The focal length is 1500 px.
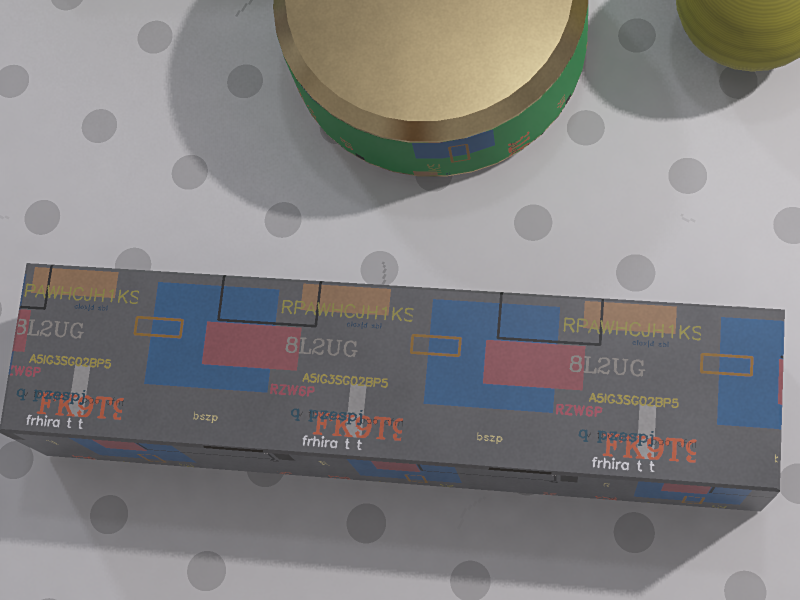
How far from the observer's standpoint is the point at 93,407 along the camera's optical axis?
1.226 feet

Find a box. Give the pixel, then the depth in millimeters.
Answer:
(401,384), 367 millimeters

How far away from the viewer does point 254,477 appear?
0.403 meters

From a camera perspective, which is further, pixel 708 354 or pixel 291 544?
pixel 291 544

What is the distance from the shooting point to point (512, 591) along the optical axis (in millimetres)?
388

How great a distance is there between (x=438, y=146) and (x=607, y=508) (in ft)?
0.343

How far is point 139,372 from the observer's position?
37.5 cm

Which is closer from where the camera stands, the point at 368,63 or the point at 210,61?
the point at 368,63

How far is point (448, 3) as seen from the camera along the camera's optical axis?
39.5 cm

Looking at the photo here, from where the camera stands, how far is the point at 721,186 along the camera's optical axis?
411 mm

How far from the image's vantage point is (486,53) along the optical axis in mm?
390

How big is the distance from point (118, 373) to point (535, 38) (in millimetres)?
138

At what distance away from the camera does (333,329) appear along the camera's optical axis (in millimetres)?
372

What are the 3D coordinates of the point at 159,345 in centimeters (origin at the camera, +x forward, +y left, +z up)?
(37.6, 6.0, -1.1)

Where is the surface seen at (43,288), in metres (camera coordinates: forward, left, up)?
(0.383, 0.091, 0.003)

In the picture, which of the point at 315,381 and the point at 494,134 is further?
the point at 494,134

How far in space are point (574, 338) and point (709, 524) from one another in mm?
65
